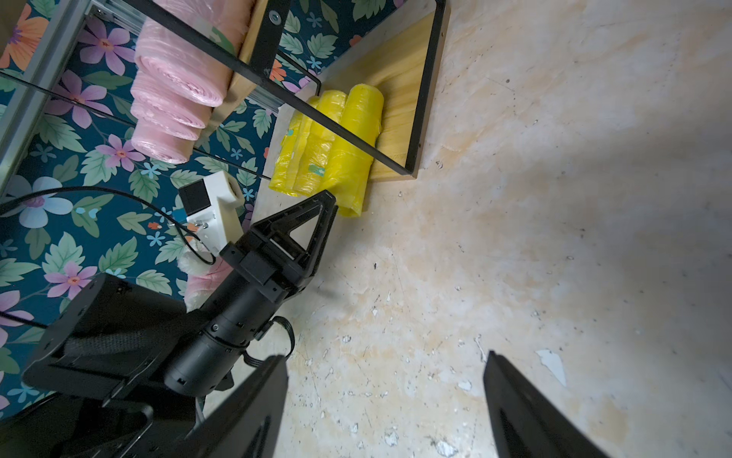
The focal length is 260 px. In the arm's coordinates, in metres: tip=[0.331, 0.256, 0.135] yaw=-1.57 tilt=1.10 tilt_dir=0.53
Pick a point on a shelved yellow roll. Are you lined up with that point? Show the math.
Shelved yellow roll: at (349, 163)
Where the gripper would land, going straight down: (508, 358)
Offset right in the picture: about -0.121 m
Offset up in the picture: about 0.184 m
Picture right, in the arm's axes = (cos(yaw), sin(yaw)) = (cos(-1.57), sin(-1.57)) = (0.001, -1.000)
Picture up, in the arm's axes = (-sin(yaw), cos(yaw)) = (1.000, 0.001)
Move = offset right * picture right + offset up * picture up = -0.121 * (0.001, -1.000) + 0.184 * (1.000, 0.001) = (0.184, 0.121) m
Goal = tip + move = (0.331, 0.256) + (0.184, 0.121) = (0.515, 0.377) m
Distance to move = sqrt(0.184^2 + 0.121^2) = 0.220 m
Lined up (within 0.02 m)? 0.220 >= 0.02, so no
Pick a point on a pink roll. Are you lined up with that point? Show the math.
Pink roll: at (158, 145)
Where the gripper would land, going straight down: (508, 358)
Offset right in the picture: about -0.240 m
Offset up in the picture: about 0.183 m
Picture right, in the arm's axes = (cos(yaw), sin(yaw)) = (cos(-1.57), sin(-1.57)) = (0.001, -1.000)
Picture up, in the arm's axes = (-sin(yaw), cos(yaw)) = (1.000, 0.001)
Move = offset right * picture right + offset up * picture up = -0.240 * (0.001, -1.000) + 0.183 * (1.000, 0.001) = (0.183, 0.240) m
Goal = tip + move = (0.331, 0.256) + (0.183, 0.240) = (0.514, 0.496) m
Distance to move = sqrt(0.183^2 + 0.240^2) = 0.302 m
Lined up (within 0.02 m)? 0.302 >= 0.02, so no
